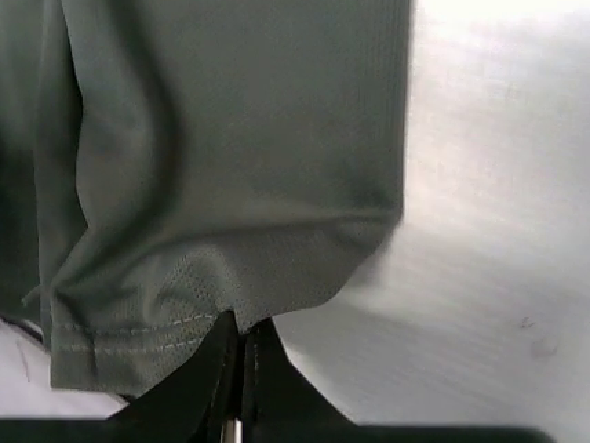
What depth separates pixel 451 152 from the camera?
0.126 metres

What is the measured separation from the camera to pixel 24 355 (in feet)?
0.874

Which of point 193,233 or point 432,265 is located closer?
point 432,265

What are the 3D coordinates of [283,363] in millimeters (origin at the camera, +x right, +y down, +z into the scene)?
(-2, 27, 102)

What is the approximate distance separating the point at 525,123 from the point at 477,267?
0.035 metres

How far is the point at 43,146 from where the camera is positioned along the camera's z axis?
0.183 meters

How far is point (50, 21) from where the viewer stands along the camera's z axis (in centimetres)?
16.6

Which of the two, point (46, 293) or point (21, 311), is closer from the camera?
point (46, 293)

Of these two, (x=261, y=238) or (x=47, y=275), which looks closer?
(x=261, y=238)

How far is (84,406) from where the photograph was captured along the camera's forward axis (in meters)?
0.255

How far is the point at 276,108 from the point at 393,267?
51 mm

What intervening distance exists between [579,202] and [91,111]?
0.138 m

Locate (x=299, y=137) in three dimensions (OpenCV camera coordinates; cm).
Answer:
(0.1, -2.1, 14.1)

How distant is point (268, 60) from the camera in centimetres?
13.9

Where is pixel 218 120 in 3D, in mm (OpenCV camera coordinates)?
(-21, -28, 151)

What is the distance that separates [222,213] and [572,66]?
0.305ft

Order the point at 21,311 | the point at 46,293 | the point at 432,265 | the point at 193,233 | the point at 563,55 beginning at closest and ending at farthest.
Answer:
the point at 563,55 < the point at 432,265 < the point at 193,233 < the point at 46,293 < the point at 21,311

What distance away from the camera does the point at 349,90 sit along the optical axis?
13.1 cm

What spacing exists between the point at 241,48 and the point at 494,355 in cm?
10.2

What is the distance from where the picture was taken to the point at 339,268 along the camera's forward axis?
0.471 feet

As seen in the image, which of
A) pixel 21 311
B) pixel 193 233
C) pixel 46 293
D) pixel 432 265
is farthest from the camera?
pixel 21 311

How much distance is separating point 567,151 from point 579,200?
0.011m

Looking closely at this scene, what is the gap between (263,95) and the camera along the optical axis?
142 mm
